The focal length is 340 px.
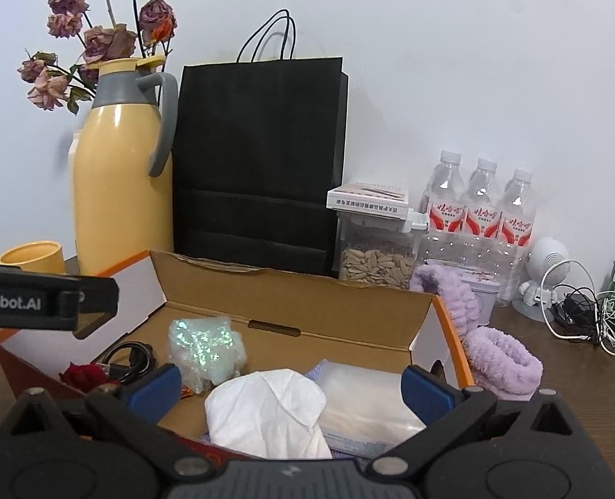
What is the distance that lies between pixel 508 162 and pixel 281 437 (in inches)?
20.95

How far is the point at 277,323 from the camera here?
362 millimetres

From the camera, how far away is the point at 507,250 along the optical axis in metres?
0.468

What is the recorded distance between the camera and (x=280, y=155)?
45.0 cm

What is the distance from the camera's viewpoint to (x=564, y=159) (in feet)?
1.475

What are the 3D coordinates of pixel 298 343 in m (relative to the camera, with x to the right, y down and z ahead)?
(-0.009, 0.097, 0.341)

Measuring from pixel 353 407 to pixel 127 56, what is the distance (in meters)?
0.532

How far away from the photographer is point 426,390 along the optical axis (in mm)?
106

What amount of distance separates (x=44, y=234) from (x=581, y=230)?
1257 millimetres

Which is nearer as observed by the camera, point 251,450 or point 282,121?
point 251,450

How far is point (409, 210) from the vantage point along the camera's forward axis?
41.8 centimetres

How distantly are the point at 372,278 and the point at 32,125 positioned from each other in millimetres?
951

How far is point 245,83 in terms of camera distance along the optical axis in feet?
1.451

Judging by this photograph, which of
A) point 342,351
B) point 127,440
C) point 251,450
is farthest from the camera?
point 342,351

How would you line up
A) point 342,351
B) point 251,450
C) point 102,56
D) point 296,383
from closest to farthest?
point 251,450 → point 296,383 → point 342,351 → point 102,56

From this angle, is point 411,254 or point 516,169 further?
point 516,169

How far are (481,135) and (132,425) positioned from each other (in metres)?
0.577

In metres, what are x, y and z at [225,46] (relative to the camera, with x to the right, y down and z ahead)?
(-0.142, -0.375, 0.523)

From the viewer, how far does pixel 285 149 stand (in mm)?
446

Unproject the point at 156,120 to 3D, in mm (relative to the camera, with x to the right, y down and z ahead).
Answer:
(-186, -168, 373)

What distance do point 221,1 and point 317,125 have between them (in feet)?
1.192

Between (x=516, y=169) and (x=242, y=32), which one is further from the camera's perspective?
(x=242, y=32)

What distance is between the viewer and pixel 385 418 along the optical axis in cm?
18.8
